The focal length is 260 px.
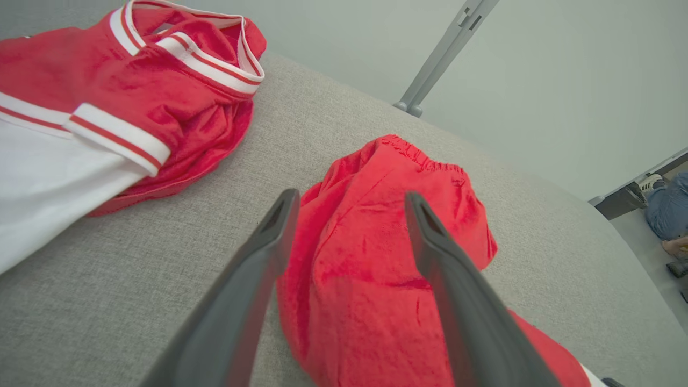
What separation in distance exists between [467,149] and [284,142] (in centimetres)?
30.7

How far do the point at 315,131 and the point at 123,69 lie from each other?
0.515ft

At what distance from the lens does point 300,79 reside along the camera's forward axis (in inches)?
13.01

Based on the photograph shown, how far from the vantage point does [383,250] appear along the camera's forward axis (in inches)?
6.01

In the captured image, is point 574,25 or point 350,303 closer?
point 350,303

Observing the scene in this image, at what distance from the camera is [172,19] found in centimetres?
21.4

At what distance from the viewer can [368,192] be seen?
171mm

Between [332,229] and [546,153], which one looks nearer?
[332,229]

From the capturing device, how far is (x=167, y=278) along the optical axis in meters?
0.147

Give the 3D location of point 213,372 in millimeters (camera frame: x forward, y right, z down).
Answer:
(53, -26, 39)

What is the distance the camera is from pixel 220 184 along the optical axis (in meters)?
0.191

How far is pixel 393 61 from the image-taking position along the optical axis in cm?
63.8

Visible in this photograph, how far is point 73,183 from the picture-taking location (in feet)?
0.407

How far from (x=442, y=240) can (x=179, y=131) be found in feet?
0.517

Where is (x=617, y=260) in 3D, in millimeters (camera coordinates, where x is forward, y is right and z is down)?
(413, 458, 126)

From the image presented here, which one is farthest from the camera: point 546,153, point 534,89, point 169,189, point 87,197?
point 546,153

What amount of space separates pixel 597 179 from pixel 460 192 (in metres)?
1.103

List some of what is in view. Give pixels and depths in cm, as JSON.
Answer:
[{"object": "shorts", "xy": [377, 258], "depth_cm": 14.9}]
